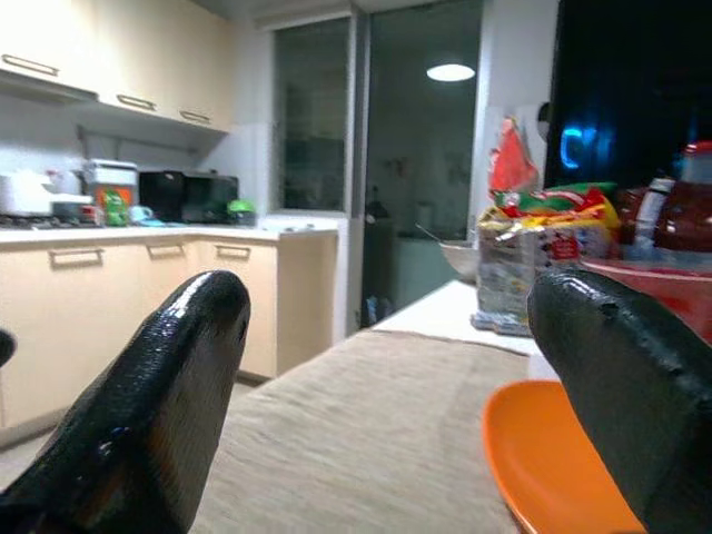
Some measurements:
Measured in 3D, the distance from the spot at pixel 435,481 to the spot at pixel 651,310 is 16.9 cm.
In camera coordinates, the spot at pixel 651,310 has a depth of 7.3 cm.
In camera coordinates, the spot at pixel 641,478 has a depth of 6.9 cm.
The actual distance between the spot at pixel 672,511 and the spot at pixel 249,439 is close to 21.5 cm.
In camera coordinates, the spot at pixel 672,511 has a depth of 6.3 cm.
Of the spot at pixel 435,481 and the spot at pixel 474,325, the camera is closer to the spot at pixel 435,481.
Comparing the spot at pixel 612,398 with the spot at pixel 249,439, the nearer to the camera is the spot at pixel 612,398.
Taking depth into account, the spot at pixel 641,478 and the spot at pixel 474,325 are 43.9 cm apart.
